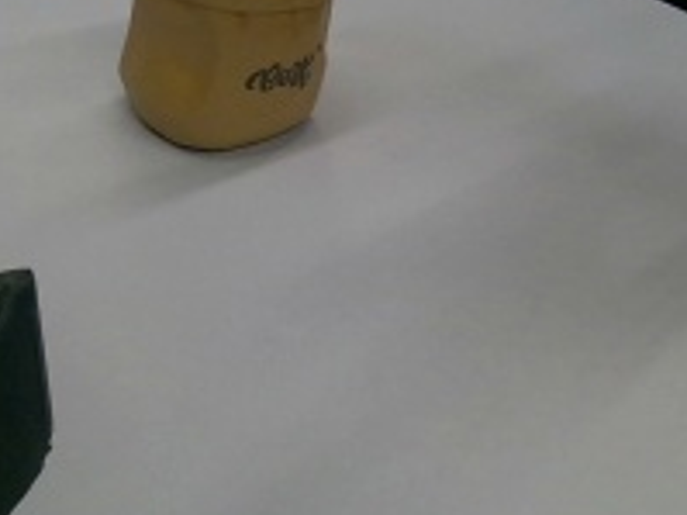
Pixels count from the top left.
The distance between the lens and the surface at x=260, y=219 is 27.4 centimetres.
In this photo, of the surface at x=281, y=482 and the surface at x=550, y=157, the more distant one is the surface at x=550, y=157.
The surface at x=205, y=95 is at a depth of 28.0 centimetres.
